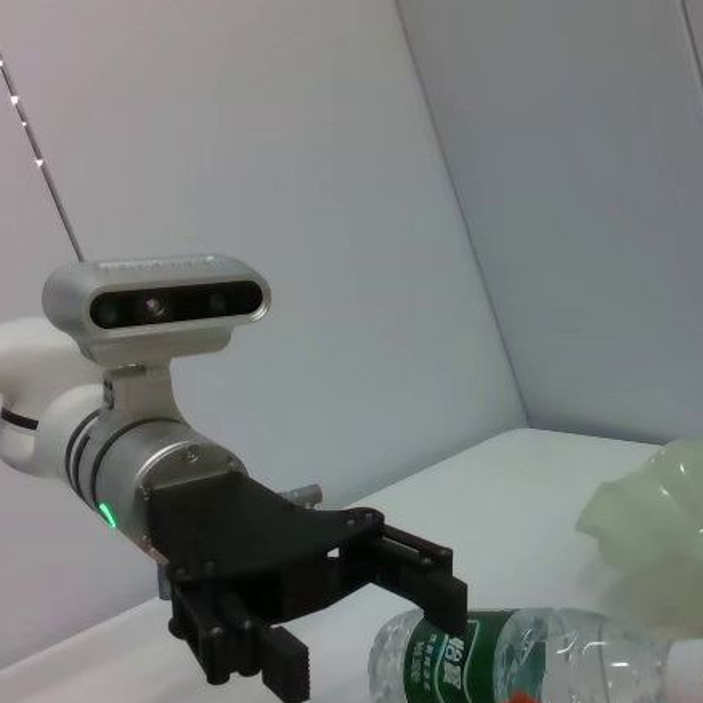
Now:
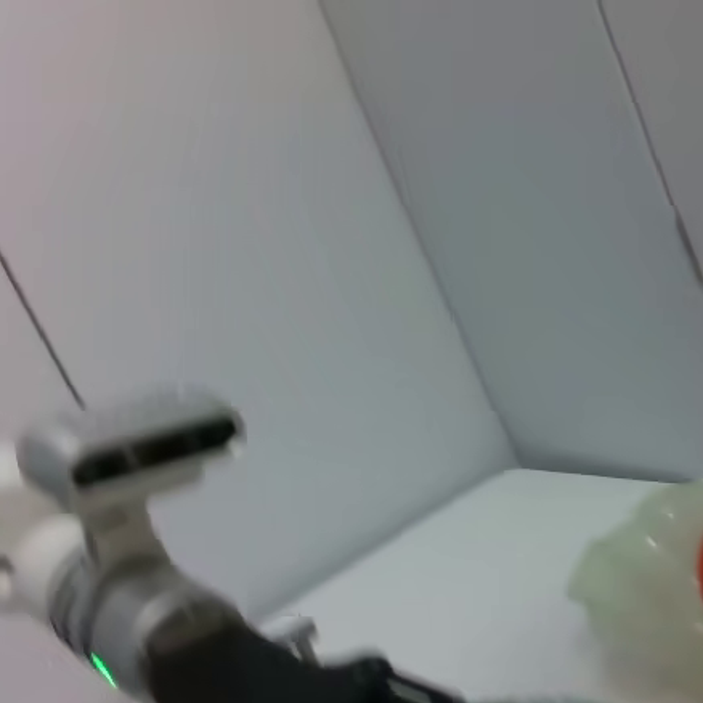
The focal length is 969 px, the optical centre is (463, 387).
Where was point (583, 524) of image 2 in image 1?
[592, 478]
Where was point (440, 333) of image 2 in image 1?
[465, 286]
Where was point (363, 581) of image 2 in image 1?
hidden
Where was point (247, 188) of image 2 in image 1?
[290, 119]
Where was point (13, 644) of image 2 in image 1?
[17, 543]
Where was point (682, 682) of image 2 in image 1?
[686, 618]
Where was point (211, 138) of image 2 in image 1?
[258, 65]
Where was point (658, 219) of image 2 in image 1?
[702, 173]
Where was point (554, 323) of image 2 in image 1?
[582, 280]
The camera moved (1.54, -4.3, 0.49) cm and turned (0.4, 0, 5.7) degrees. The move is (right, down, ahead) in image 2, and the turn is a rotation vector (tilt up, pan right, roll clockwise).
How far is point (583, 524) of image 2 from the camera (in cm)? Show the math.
In image 1: (592, 478)
Lens distortion: small
Without the rotation = (592, 478) rotated by (-0.4, 0, -5.7) degrees = (601, 472)
Disparity in y = 472 - 524 = -52 px
Pixels from centre = 472 - 387 = 85 px
Depth = (focal length * move down - pixels from centre * move ahead) / disparity = (969 * (-4.3) - 85 * 0.49) / (-52) = (-4166.7 - 41.65) / (-52) = -4208.35 / (-52) = 80.9 cm
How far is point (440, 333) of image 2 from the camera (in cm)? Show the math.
In image 1: (465, 286)
Lens distortion: small
Without the rotation = (465, 286) rotated by (-0.4, 0, -5.7) degrees = (455, 293)
Disparity in y = 293 - 333 = -40 px
Pixels from centre = 293 - 387 = -94 px
Depth = (focal length * move down - pixels from centre * move ahead) / disparity = (969 * (-4.3) - (-94) * 0.49) / (-40) = (-4166.7 - (-46.06)) / (-40) = -4120.64 / (-40) = 103.0 cm
